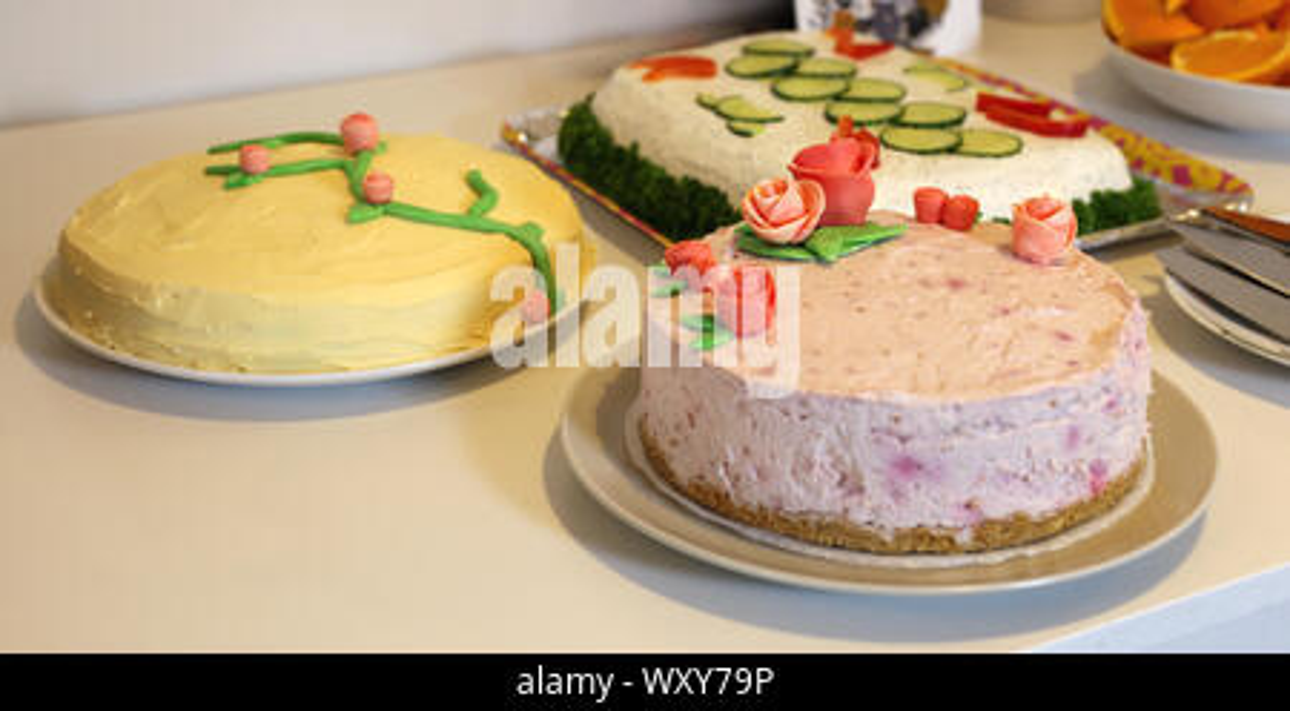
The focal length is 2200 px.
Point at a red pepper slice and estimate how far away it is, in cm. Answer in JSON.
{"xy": [1039, 121], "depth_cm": 136.2}
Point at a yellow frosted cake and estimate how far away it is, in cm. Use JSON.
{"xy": [311, 253], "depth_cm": 117.2}
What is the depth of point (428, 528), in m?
1.068
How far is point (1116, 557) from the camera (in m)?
0.991
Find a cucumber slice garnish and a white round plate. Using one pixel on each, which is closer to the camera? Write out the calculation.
Cucumber slice garnish: at (809, 87), depth ~ 143.5 cm
White round plate: at (849, 574), depth ~ 99.0 cm
Comparison: 99.0 < 143.5
Closer to the camera: white round plate
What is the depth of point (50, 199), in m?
1.430
